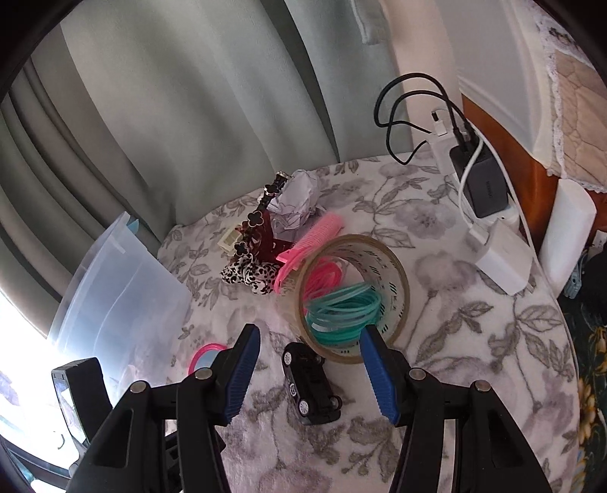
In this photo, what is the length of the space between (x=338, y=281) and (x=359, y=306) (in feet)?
0.147

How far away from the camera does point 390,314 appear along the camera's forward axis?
167 mm

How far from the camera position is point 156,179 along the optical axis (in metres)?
0.386

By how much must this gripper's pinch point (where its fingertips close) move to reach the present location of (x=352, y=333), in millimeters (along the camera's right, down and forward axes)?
(33, 13, 39)

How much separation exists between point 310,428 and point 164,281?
259 millimetres

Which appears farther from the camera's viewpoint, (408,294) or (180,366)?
(180,366)

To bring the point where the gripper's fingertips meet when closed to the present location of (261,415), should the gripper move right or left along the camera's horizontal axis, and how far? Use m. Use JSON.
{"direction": "left", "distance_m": 0.042}

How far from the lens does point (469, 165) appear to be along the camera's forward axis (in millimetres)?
141

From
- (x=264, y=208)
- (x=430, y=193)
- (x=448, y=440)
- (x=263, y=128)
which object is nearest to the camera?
(x=448, y=440)

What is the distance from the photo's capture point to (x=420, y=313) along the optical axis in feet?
0.595

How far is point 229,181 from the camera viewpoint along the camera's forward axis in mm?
403

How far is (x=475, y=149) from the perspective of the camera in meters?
0.141

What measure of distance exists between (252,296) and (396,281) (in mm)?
175

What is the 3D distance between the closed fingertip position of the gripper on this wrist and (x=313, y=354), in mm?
66

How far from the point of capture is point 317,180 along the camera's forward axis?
10.99 inches

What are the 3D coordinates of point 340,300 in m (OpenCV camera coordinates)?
(0.026, 0.026, 0.181)

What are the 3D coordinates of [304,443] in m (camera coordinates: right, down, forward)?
(-0.002, 0.144, 0.151)

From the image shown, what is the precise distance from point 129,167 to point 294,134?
353mm

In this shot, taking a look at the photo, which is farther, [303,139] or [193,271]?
[193,271]

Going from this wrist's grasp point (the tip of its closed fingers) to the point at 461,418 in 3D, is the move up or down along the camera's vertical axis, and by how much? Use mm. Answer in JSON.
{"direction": "down", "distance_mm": 18}

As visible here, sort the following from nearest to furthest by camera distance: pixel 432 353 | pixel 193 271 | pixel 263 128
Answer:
pixel 432 353 < pixel 263 128 < pixel 193 271

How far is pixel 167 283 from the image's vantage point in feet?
0.936

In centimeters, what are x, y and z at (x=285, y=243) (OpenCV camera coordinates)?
(-2.6, -2.8, 27.3)

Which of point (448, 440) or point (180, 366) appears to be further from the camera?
point (180, 366)

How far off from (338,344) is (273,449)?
4.46 inches

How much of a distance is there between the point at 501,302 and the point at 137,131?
55.3 centimetres

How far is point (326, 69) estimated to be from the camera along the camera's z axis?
0.224m
